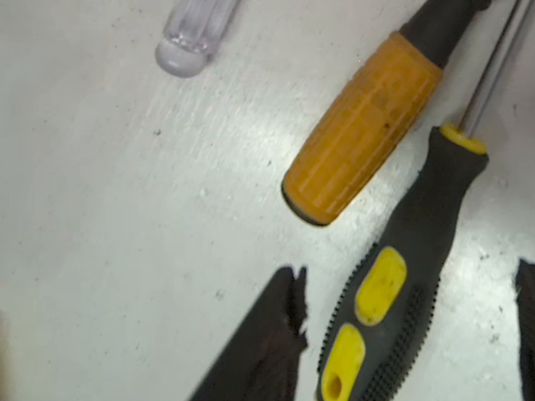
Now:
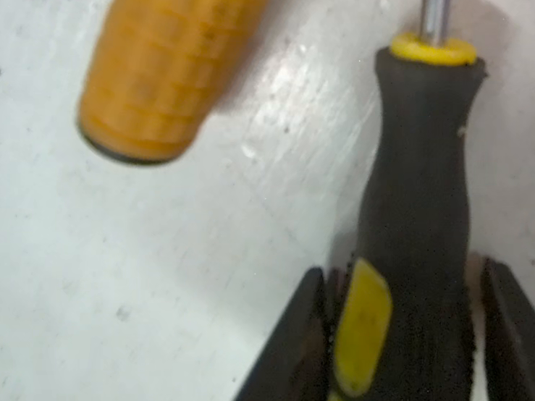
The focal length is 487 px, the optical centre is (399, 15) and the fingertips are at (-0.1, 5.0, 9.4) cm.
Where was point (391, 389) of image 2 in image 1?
[391, 324]
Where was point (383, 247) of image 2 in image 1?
[407, 242]
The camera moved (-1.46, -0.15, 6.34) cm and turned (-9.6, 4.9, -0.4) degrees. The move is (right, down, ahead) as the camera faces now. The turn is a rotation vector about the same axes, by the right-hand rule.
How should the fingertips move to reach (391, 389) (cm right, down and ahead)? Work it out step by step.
In image 1: (391, 324)
Lens distortion: small
Corrected for the turn = (391, 324) rotated by (9.6, -4.9, 0.4) degrees = (350, 221)
Disparity in y = 221 - 389 = -168 px
Pixels from centre = 221 - 15 = 206 px
Depth = (focal length * move down - pixels from centre * move ahead) / disparity = (487 * (-0.15) - 206 * 6.34) / (-168) = (-73.05 - 1306.04) / (-168) = -1379.09 / (-168) = 8.2 cm
Right of the camera ~ -0.1 cm
Down from the camera ~ 5.9 cm
Offset = (right, down, depth) - fingertips = (-0.1, 5.9, 8.2) - (-0.1, 5.0, 9.4) = (0.0, 0.9, -1.2) cm
Between the fingers? yes
